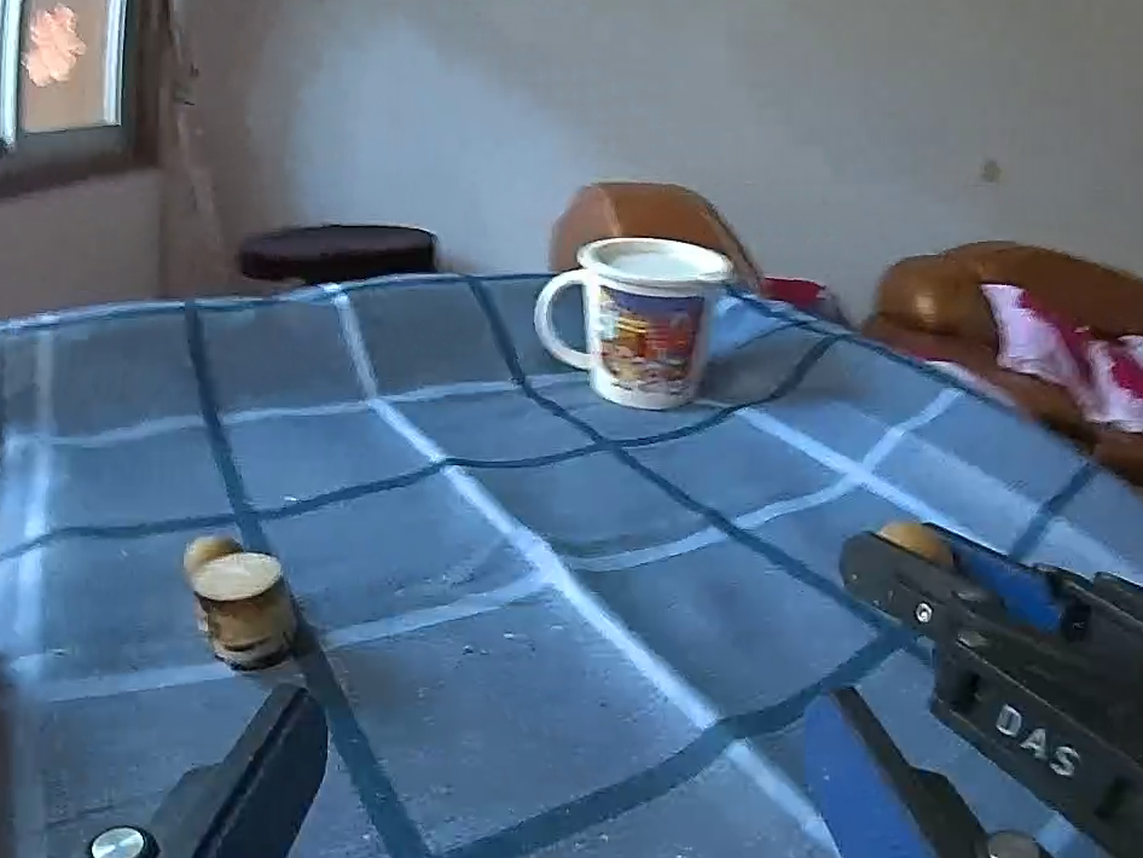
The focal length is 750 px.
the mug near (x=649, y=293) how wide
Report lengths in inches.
4.6 in
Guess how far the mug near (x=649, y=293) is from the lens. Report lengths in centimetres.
44.4 cm
